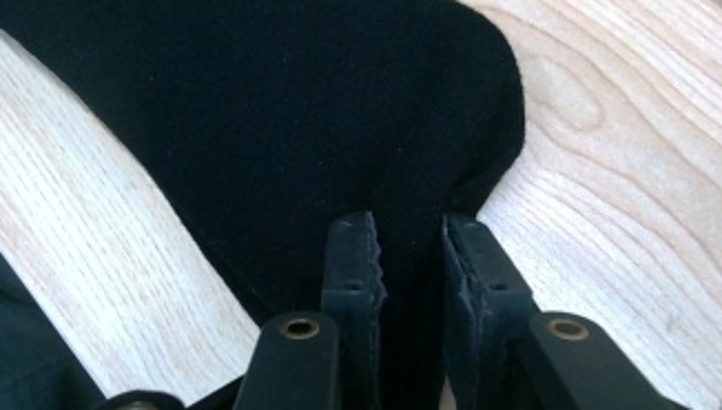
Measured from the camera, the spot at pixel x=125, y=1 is 11.4 centimeters away.
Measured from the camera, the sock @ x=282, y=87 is 10.3 centimeters away.
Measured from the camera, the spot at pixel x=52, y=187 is 12.6 centimeters away.
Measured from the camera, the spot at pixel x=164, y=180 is 10.6 centimeters away.
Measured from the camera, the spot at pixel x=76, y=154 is 12.7 centimeters away.
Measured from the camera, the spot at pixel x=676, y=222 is 11.1 centimeters away.
